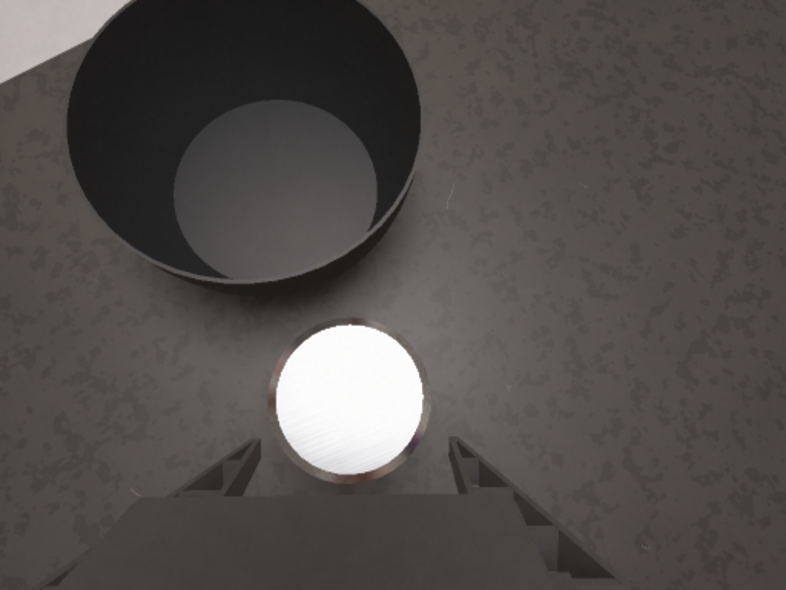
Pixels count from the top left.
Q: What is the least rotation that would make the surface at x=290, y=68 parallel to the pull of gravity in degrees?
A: 18
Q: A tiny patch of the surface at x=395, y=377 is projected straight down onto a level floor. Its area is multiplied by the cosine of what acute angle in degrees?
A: 0
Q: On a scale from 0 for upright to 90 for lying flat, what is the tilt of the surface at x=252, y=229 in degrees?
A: 90
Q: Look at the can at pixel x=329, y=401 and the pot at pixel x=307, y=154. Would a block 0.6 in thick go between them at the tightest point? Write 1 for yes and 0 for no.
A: 1
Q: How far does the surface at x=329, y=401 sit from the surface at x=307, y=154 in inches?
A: 8.1
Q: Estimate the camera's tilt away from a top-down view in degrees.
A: 13
